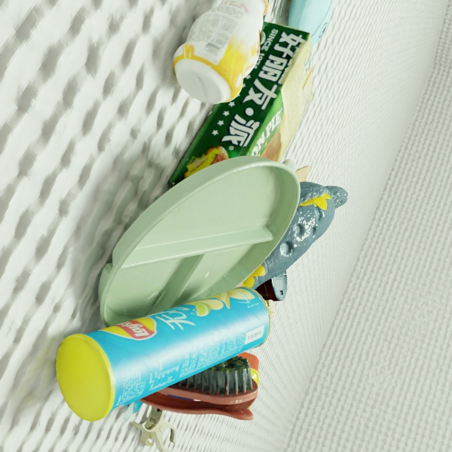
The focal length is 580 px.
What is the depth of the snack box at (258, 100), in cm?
65.1
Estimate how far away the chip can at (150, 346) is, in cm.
54.4
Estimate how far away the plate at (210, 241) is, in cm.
55.6
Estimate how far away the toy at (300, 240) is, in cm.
82.5
